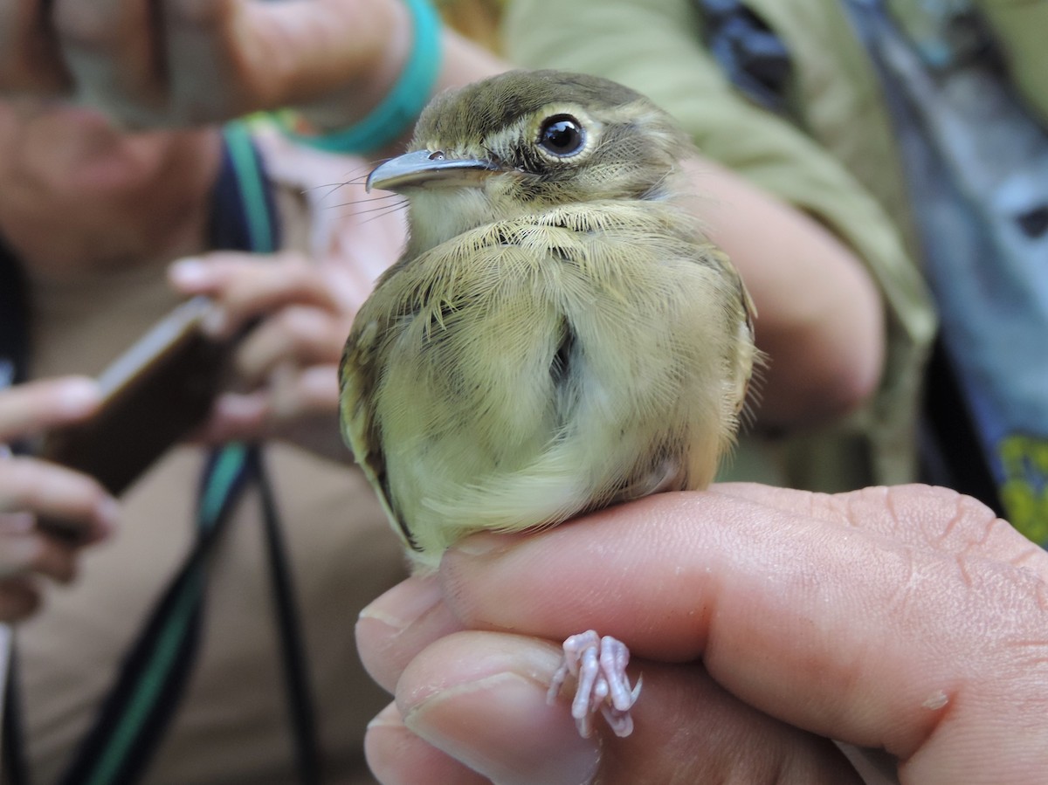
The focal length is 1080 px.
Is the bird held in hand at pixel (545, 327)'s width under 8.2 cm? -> yes
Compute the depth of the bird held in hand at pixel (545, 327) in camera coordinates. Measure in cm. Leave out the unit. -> 10.6
